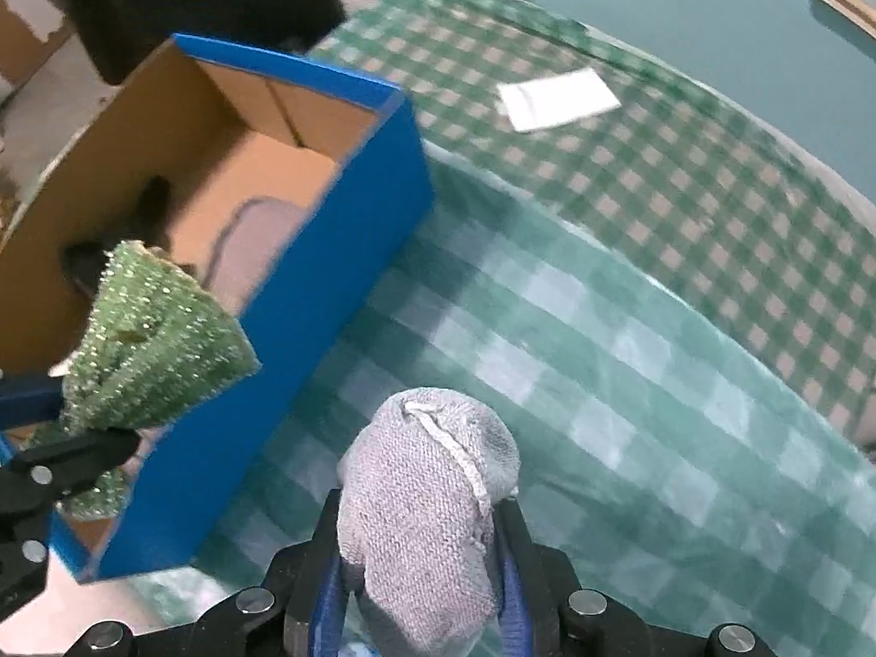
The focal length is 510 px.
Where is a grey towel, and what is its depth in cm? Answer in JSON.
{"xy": [425, 472], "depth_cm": 9.9}
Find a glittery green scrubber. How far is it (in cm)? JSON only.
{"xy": [161, 347], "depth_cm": 15.1}
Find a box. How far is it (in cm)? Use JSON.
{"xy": [238, 125], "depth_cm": 38.9}
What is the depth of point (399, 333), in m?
0.325
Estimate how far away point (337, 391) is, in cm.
32.1
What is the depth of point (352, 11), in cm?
108.7
